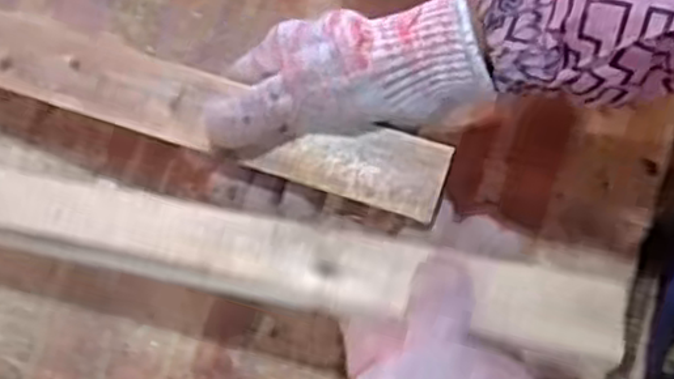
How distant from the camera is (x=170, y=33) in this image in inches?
21.88

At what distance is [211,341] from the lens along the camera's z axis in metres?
0.52

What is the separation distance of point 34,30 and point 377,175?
203mm

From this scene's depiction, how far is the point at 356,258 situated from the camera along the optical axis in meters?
0.43

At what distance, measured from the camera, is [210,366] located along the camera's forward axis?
515mm

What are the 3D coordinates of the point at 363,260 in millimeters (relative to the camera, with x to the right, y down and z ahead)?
(12, 36, 428)

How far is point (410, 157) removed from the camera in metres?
0.44

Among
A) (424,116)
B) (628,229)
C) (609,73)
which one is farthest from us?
(628,229)

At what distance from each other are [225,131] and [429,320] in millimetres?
137

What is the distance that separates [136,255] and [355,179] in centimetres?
11.8

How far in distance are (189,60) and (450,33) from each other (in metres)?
0.21

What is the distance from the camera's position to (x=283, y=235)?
1.415ft

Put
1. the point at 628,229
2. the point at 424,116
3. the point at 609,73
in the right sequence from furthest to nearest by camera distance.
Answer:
the point at 628,229 → the point at 424,116 → the point at 609,73

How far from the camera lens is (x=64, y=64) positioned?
0.45 meters

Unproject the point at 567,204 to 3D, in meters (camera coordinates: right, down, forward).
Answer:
(0.143, 0.010, 0.560)

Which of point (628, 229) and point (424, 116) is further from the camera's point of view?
point (628, 229)

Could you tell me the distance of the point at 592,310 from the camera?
423 mm

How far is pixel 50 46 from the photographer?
0.45 meters

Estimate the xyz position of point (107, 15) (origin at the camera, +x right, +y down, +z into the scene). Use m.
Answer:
(-0.151, -0.115, 0.549)

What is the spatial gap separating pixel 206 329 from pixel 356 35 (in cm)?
21.0

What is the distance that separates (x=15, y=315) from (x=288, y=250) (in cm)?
19.3

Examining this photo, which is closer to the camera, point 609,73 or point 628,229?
point 609,73
